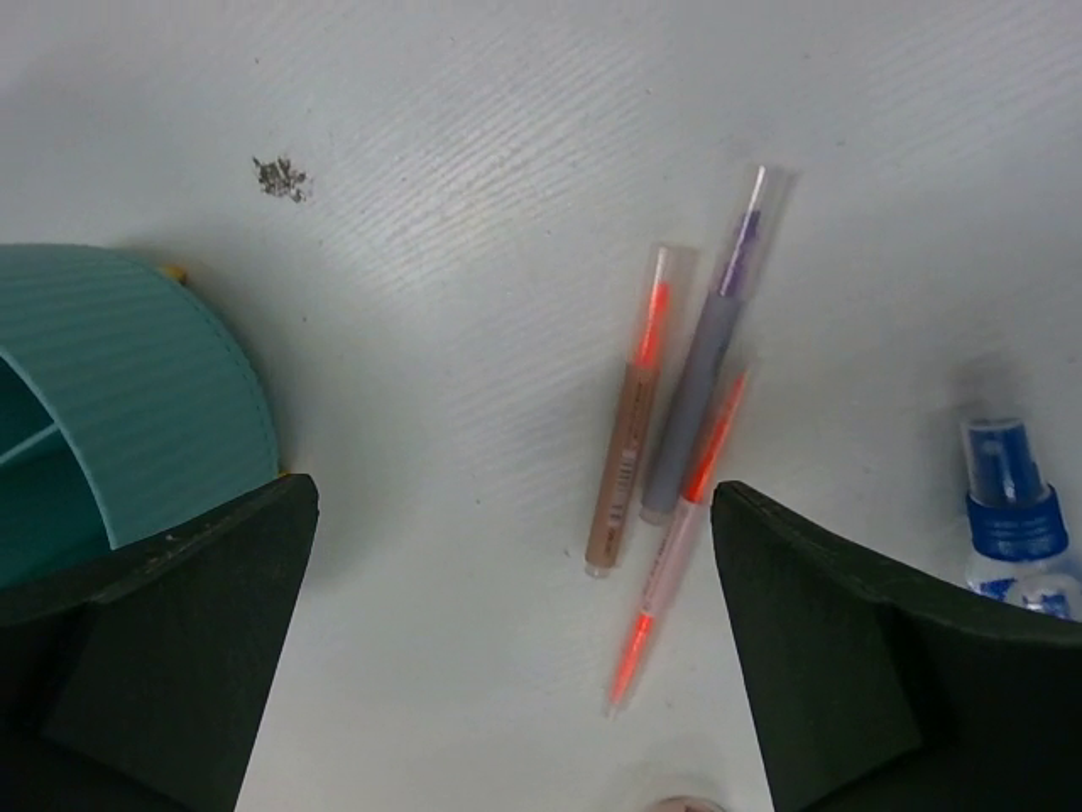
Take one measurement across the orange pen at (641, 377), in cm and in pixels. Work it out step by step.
Real span ≈ 12.1 cm
Opposite edges: (591, 573), (675, 245)
Span in the image = √((675 - 591)² + (573 - 245)²) = 339 px
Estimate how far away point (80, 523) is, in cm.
20.9
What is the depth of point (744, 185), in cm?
19.4
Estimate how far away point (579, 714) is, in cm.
27.0
